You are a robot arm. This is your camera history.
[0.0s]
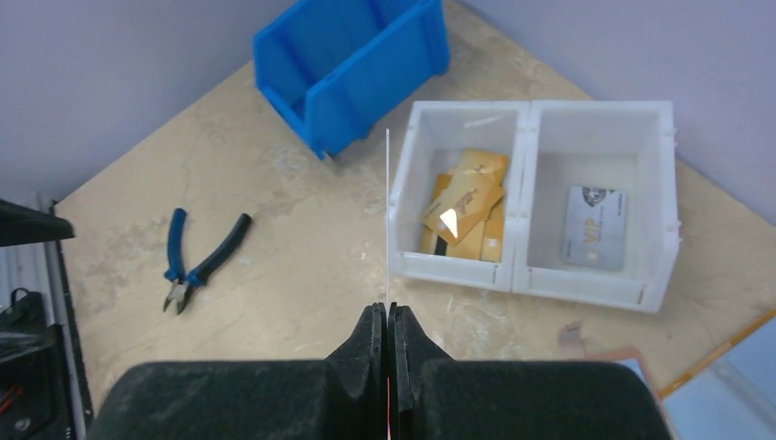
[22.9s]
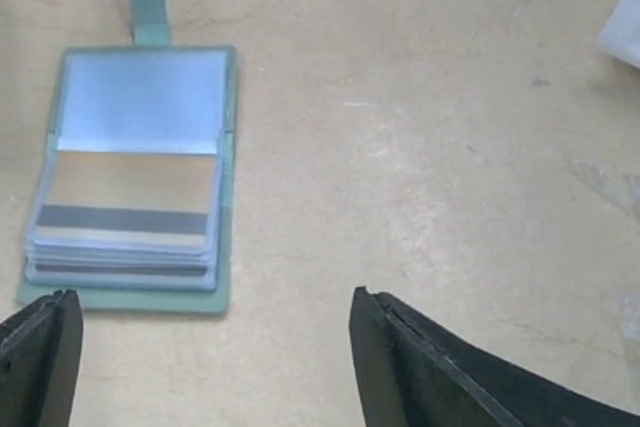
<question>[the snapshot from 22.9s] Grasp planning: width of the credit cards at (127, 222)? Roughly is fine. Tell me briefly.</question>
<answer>It measures about 93 mm.</answer>
